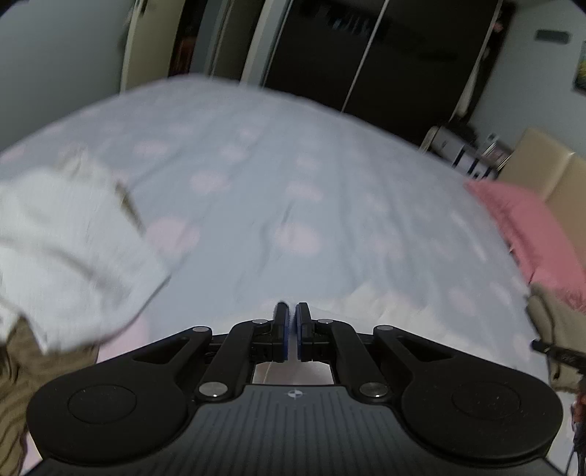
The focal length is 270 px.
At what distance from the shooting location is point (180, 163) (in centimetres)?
47.2

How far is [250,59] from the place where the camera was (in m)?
1.915

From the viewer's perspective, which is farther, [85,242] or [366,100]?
[366,100]

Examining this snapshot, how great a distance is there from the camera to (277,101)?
1.102 metres

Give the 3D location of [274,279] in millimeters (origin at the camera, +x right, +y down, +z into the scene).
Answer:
(-26, 43, 334)

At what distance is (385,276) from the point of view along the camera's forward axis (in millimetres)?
410

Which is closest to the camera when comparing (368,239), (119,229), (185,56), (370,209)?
(119,229)

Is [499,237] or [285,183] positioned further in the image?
[499,237]

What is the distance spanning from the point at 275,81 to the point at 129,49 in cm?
127.6

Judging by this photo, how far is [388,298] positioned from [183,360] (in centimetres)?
33.7

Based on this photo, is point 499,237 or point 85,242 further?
point 499,237

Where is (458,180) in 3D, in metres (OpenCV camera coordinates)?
(0.802, -0.316, 1.154)

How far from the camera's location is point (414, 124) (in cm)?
206.1

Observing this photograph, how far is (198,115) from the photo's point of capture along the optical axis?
2.288 ft

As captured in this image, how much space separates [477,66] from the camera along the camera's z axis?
1608mm

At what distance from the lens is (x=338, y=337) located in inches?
3.64

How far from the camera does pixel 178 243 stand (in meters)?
0.325

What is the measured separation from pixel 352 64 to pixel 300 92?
1.678 ft

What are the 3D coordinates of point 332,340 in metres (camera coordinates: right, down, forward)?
(0.013, 0.035, 0.096)

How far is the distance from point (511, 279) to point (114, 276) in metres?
0.854

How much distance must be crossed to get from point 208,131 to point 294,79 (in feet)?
5.968

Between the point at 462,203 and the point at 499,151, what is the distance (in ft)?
3.440

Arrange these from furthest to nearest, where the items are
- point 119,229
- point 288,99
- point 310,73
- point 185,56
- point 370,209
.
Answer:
point 185,56 → point 310,73 → point 288,99 → point 370,209 → point 119,229
